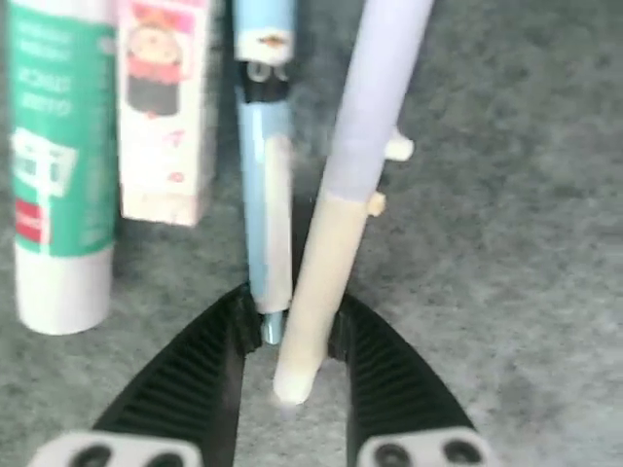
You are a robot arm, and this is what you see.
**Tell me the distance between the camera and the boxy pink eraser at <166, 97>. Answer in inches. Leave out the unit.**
3

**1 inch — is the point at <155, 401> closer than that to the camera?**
nope

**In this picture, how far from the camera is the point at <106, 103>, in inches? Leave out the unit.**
4

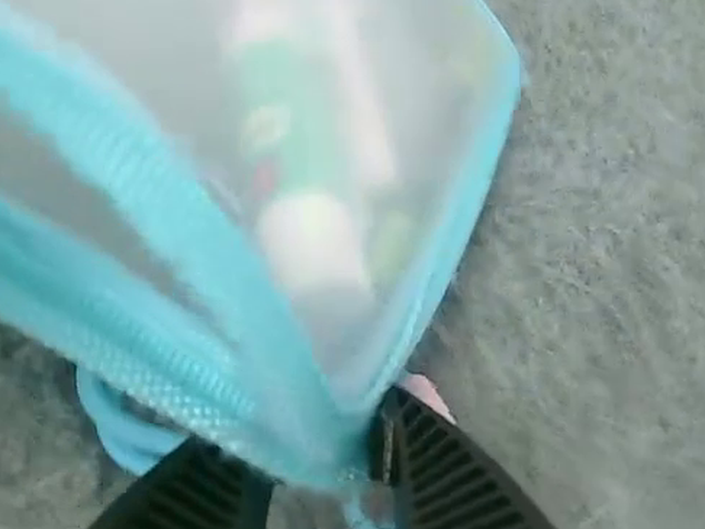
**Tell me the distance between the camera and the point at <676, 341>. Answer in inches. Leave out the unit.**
9

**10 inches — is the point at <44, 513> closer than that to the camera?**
yep

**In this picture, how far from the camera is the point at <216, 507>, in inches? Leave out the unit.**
4

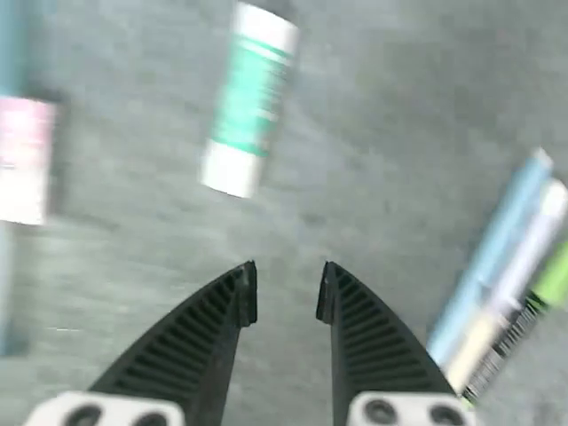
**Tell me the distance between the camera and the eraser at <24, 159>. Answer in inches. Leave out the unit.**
8

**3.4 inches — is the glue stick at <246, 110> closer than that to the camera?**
nope

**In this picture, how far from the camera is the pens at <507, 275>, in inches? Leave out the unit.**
9

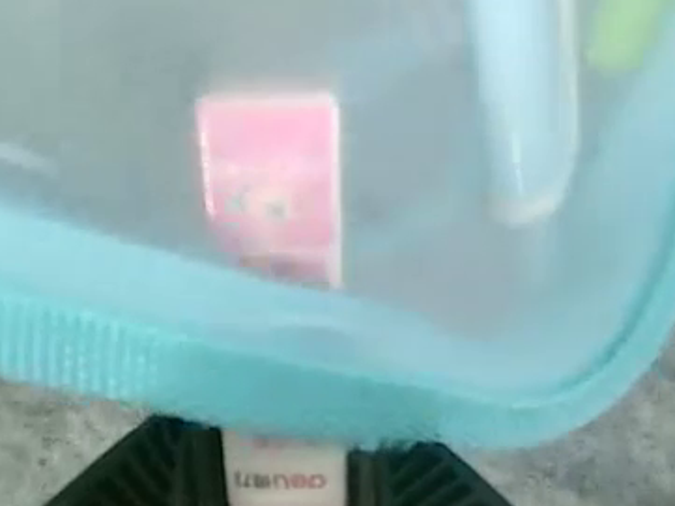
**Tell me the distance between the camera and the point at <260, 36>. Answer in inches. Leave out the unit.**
7

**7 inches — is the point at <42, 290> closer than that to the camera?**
yep

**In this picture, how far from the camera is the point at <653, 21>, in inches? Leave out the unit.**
7

